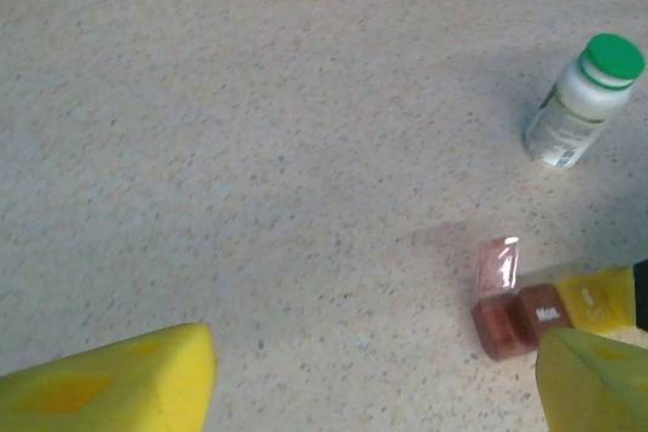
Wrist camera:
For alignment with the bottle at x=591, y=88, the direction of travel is right.
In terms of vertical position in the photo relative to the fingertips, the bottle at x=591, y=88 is further up.
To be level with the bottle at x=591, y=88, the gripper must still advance 0.249 m.
